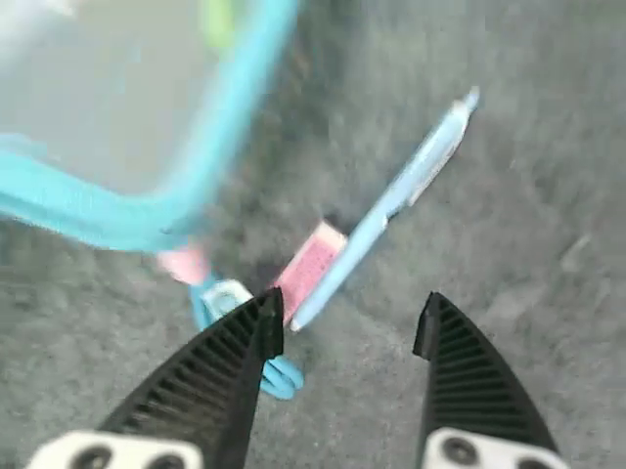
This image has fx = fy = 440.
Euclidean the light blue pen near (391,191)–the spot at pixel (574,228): 95mm
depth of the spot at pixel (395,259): 222mm
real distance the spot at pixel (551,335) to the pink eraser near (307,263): 136mm
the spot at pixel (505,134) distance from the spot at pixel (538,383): 135mm
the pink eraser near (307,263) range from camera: 206mm
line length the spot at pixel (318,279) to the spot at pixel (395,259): 41mm
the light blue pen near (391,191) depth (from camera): 214mm
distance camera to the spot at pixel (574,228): 223mm
